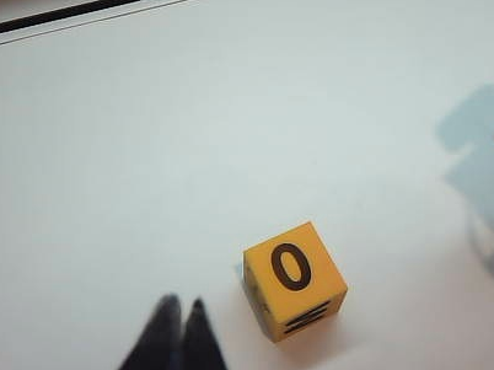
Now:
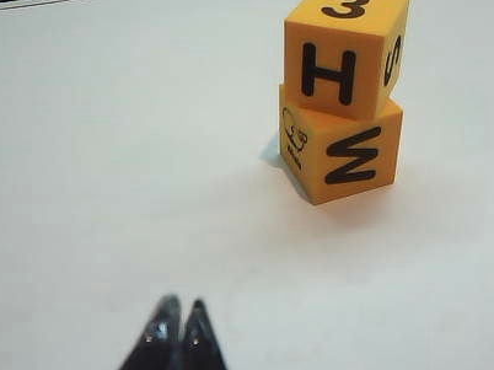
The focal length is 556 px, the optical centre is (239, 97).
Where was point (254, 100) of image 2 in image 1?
[220, 201]
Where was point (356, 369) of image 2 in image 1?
out of view
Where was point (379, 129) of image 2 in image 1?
[328, 301]
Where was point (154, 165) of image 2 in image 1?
[137, 296]
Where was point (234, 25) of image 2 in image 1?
[194, 83]
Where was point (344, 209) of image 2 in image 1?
[299, 346]
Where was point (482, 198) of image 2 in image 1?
[407, 328]
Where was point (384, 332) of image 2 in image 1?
out of view
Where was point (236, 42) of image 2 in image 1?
[198, 112]
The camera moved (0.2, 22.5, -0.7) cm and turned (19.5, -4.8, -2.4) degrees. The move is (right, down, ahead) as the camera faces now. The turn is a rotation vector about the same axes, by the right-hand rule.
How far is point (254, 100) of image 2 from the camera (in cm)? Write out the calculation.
Same point in image 1: (220, 201)
Lens distortion: small
Without the rotation = (220, 201) rotated by (-19.5, 4.8, 2.4) degrees = (258, 419)
Shift in y = 419 - 100 = 319 px
Pixels from centre = 419 - 97 = 322 px
Depth = (focal length * move down - pixels from centre * move ahead) / shift = (556 * 22.5 - 322 * (-0.7)) / 319 = (12510 - (-225.4)) / 319 = 12735.4 / 319 = 39.9 cm
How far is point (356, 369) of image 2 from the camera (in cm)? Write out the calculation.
Same point in image 1: out of view, so can't triangulate
Estimated depth ~ 22.9 cm
